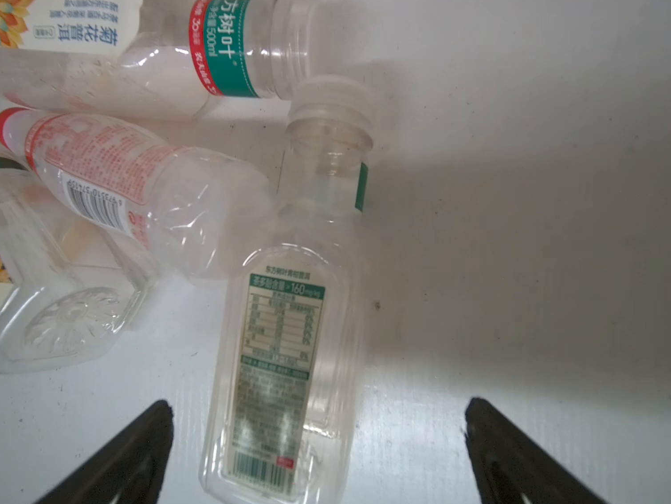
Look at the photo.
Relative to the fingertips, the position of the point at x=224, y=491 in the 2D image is lower.
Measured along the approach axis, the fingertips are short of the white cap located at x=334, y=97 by 7.3 cm.
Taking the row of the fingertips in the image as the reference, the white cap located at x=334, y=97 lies above it.
